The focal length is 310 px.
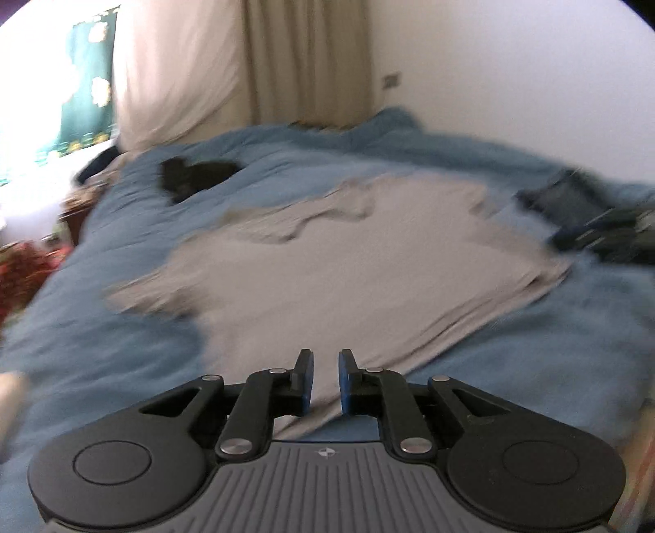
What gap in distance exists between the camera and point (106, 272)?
1.220 ft

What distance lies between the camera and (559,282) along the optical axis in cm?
25.8

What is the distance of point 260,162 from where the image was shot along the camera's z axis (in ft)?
3.158

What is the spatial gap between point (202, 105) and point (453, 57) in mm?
1369

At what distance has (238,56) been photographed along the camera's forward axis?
1.312 meters

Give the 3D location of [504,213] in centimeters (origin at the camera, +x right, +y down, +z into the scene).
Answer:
(26.1, -11.0, 39.3)

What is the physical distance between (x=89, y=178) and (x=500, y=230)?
2.027 metres

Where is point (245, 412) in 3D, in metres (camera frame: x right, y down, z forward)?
(-0.023, 0.033, 0.074)

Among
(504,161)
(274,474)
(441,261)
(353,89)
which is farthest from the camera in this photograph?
(353,89)

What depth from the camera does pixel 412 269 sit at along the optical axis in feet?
1.004

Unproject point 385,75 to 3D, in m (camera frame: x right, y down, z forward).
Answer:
(0.349, -1.327, 1.556)

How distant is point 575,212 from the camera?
404mm

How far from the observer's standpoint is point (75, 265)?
0.403 m

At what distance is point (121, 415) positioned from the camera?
6.2cm

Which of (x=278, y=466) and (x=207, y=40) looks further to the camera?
(x=207, y=40)

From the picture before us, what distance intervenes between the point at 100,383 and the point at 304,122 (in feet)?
6.117

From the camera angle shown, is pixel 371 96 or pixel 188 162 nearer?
pixel 188 162

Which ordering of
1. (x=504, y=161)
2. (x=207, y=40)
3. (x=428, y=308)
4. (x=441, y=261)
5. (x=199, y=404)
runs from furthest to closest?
(x=207, y=40), (x=504, y=161), (x=441, y=261), (x=428, y=308), (x=199, y=404)

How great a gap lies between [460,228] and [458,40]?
135.0cm

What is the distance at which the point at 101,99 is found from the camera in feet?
3.801

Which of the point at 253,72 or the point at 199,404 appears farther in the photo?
the point at 253,72

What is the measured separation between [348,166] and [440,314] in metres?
0.551

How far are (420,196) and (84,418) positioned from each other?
49.1 cm
